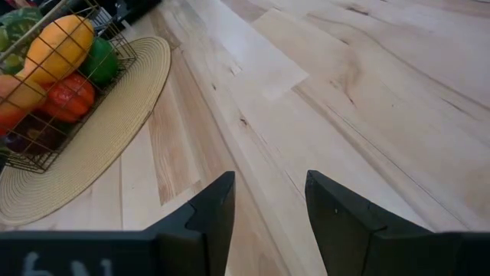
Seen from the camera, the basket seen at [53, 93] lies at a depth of 0.353 m.
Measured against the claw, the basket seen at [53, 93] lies left.
